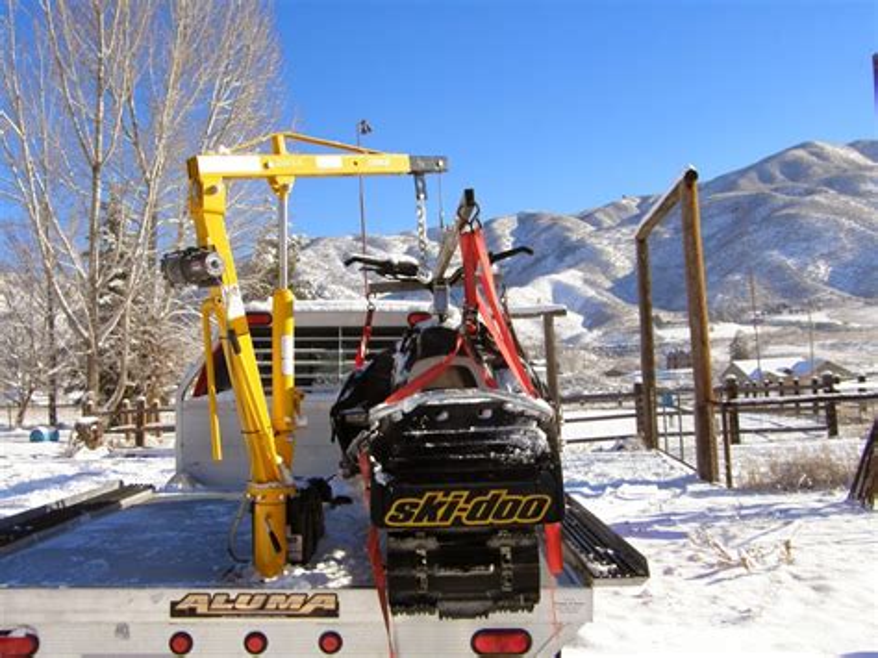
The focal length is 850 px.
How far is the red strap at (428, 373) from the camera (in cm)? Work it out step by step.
Edges: (387, 404), (463, 336)
Physical size ~ 36.1 cm
Size in pixels = sqrt((463 - 387)**2 + (404 - 336)**2) = 102 px
Depth = focal length * physical size / size in pixels = 850 * 36.1 / 102 = 300.8 cm
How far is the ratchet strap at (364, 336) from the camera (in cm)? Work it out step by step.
Edges: (372, 304), (358, 369)
Physical size ~ 33.9 cm
Size in pixels = sqrt((372 - 358)**2 + (369 - 304)**2) = 66 px
Depth = focal length * physical size / size in pixels = 850 * 33.9 / 66 = 436.6 cm
